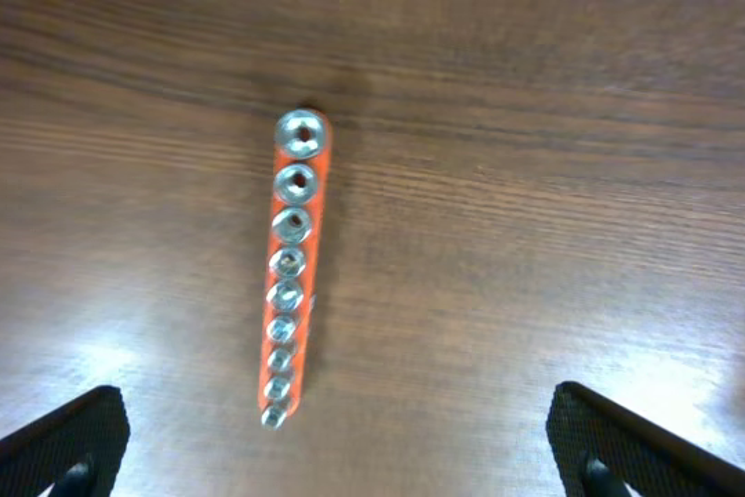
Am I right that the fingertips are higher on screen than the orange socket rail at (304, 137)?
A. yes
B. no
B
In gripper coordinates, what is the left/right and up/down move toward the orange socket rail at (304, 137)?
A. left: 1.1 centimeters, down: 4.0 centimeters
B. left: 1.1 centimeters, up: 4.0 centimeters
B
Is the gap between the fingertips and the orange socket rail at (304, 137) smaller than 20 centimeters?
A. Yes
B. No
A
